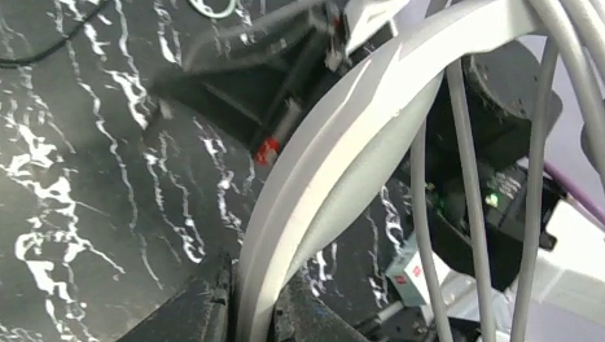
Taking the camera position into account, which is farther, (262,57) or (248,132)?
(248,132)

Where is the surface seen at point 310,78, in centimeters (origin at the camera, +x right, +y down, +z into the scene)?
(0.4, -5.7, 35.2)

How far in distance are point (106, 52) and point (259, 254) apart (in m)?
0.44

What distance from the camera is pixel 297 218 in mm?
107

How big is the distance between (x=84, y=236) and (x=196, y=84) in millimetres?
180

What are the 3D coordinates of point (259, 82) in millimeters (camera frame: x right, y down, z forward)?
(-28, -57, 361)

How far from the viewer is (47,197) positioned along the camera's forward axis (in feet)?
1.44

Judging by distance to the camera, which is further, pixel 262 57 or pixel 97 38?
pixel 97 38

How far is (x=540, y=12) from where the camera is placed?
11.1 cm

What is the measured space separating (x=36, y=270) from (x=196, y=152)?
7.24 inches

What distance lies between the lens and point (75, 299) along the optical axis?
0.44 meters

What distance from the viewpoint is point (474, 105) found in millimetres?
322

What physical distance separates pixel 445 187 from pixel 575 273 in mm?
95

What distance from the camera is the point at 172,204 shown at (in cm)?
51.4

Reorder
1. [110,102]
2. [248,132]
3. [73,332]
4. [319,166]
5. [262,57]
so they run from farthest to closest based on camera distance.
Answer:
[110,102] → [73,332] → [248,132] → [262,57] → [319,166]

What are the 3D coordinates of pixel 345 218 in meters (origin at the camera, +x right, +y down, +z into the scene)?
(0.009, 0.010, 0.120)

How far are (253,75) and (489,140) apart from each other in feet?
0.49

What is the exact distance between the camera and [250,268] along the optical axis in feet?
0.35

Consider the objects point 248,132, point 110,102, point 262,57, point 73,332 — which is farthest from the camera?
point 110,102

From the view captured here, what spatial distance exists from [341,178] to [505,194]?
29.0 centimetres

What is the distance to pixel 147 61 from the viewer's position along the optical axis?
523 mm

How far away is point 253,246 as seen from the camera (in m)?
0.11

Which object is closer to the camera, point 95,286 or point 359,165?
point 359,165
